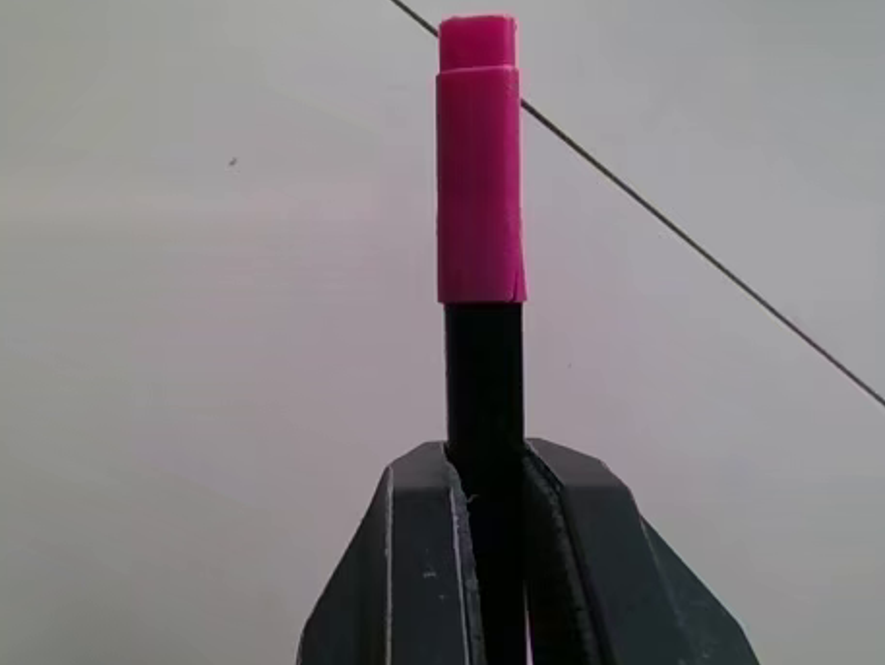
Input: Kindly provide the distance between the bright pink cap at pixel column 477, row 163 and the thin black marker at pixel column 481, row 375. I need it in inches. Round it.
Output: The distance is about 1 inch.
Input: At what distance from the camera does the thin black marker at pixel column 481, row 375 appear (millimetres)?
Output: It's 88 millimetres away.
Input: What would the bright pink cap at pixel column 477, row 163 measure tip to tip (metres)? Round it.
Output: 0.03 metres or so.
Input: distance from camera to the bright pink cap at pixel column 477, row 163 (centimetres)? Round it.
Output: It's 9 centimetres away.
